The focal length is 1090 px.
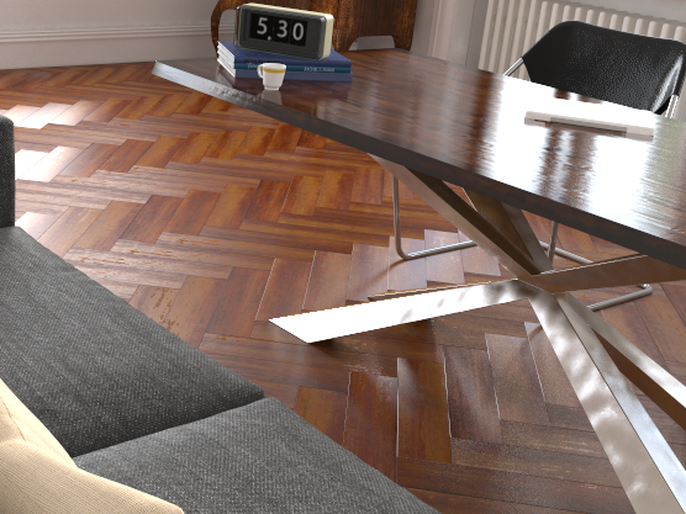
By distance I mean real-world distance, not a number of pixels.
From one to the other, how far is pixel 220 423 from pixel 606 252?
2.72 m

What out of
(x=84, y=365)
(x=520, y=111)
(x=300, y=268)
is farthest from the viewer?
(x=300, y=268)

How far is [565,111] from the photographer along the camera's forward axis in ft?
9.73

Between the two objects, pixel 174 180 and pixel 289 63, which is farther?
pixel 174 180

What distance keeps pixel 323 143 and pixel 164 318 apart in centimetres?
242

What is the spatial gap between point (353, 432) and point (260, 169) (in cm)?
239

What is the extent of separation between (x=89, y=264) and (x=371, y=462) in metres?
1.44

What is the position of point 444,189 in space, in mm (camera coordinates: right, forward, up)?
(269, 2966, 182)

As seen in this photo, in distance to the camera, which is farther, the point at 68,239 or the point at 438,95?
the point at 68,239

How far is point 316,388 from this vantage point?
2.98 meters

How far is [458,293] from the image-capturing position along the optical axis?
3.01 metres

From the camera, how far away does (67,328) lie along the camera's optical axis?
2.23 m

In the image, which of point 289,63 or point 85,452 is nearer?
point 85,452

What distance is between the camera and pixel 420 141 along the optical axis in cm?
257

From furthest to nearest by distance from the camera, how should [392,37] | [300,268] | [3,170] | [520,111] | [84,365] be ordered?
[392,37] > [300,268] > [520,111] > [3,170] > [84,365]

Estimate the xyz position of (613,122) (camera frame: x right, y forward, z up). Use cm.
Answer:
(69, 289, 35)

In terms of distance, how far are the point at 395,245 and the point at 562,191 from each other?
1.74 m

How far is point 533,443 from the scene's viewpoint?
284cm

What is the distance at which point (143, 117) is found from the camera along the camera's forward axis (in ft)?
18.7

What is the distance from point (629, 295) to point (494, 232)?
1152mm

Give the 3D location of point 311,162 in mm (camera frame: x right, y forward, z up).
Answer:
(-151, 5189, 450)

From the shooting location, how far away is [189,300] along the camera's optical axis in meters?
3.45

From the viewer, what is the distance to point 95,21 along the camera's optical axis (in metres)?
6.83
